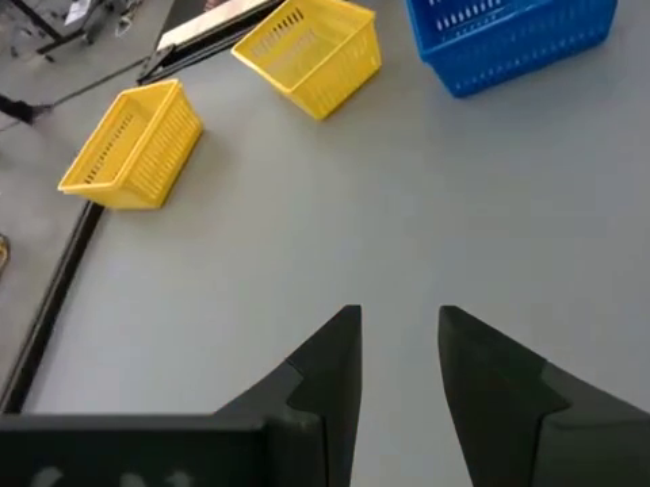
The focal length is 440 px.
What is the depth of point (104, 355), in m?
0.41
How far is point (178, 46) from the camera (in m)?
0.68
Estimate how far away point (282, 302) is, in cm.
35.4
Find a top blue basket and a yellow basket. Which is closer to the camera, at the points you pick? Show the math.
Top blue basket: pixel (488, 39), depth ≈ 32.5 cm
Yellow basket: pixel (127, 167), depth ≈ 45.7 cm
Comparison: 32.5 < 45.7
Answer: top blue basket
